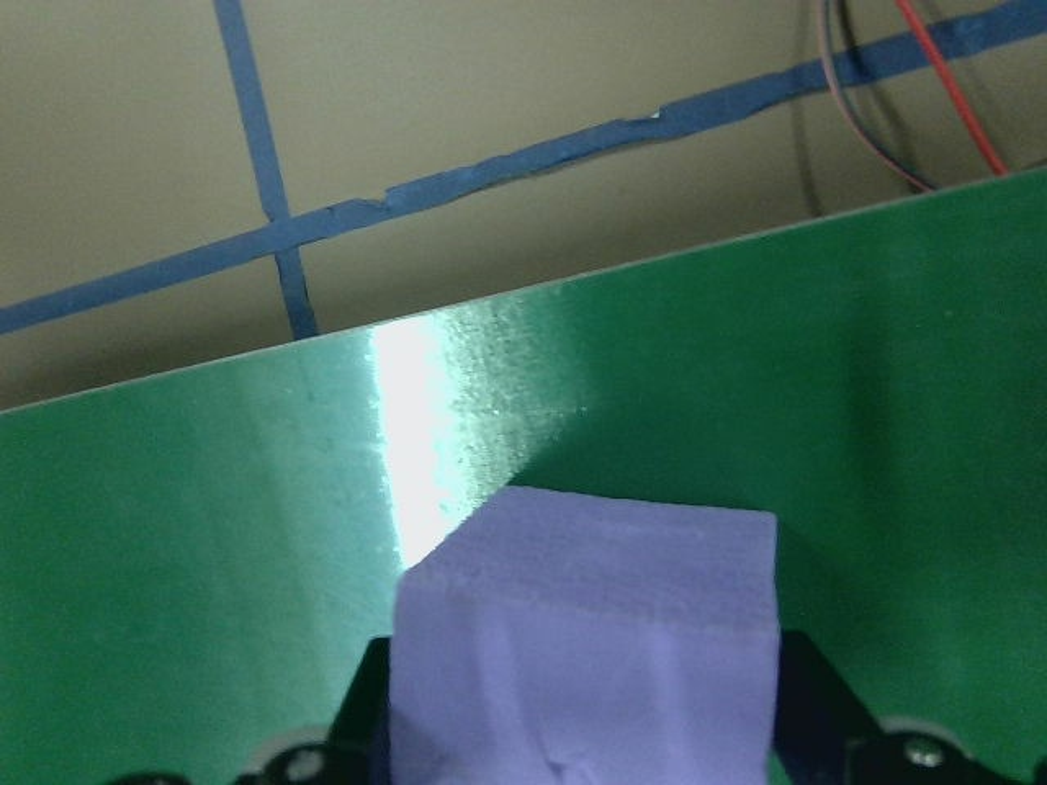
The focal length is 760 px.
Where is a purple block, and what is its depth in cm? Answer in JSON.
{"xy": [586, 638], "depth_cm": 11.8}
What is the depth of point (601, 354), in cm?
16.0
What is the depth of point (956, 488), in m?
0.144
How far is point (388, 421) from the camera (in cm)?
17.8
